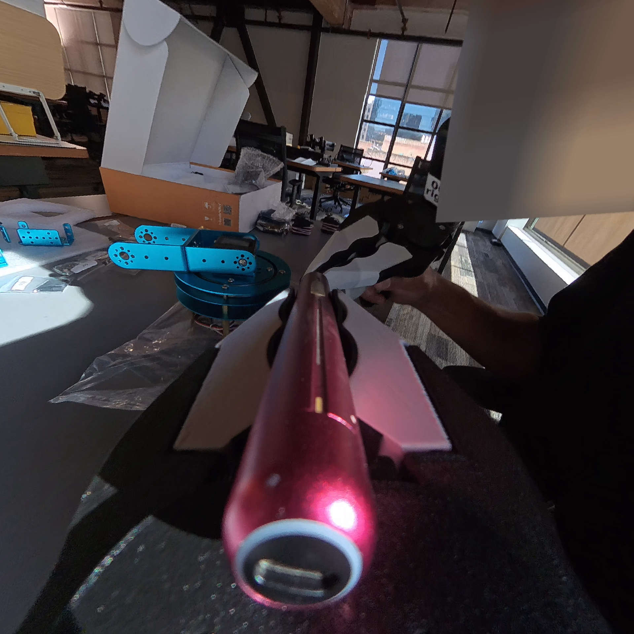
Between the surface at 53,181 and the surface at 517,390, the one that comes first in depth is the surface at 517,390.
In terms of distance to the camera, between the surface at 576,258 and the surface at 24,406 the larger belongs to the surface at 576,258.
The real-world distance between the surface at 517,390 and the surface at 30,580 is approximately 470 mm.
Between the surface at 16,39 and the surface at 30,580, the nearer to the camera turns out to be the surface at 30,580.
Judging by eye, the surface at 88,178 is 3195 mm from the camera.
